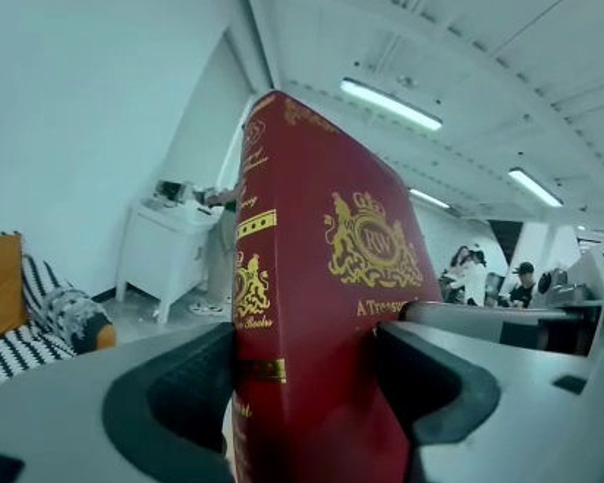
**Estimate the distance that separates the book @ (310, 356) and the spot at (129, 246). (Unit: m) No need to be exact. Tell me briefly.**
About 1.8 m, straight-line.

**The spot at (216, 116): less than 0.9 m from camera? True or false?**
false

